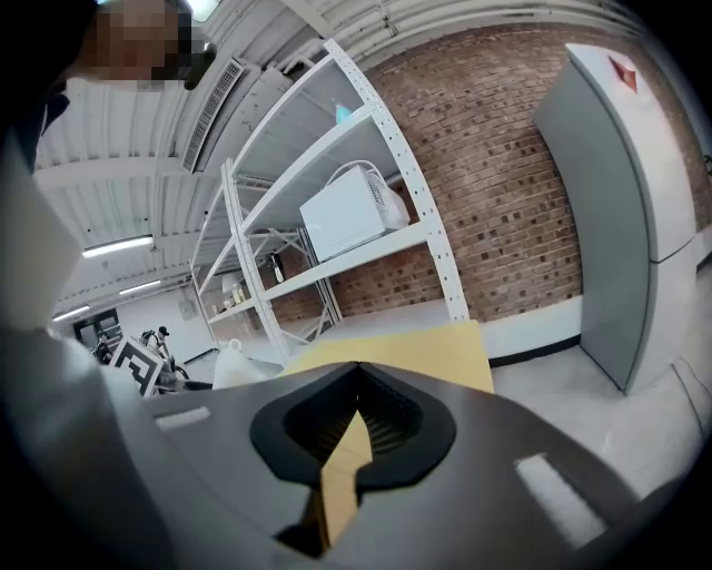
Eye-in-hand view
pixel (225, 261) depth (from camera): 1155 mm.
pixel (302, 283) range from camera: 677 mm.
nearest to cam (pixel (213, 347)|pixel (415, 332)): Pixel (415, 332).
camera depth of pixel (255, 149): 716 mm.
